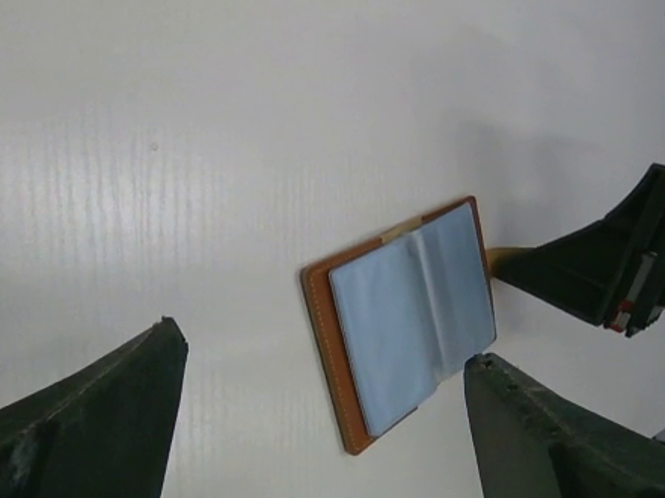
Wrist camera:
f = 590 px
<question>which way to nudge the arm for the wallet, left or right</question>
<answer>right</answer>
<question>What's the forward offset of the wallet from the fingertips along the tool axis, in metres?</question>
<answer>~0.121 metres</answer>
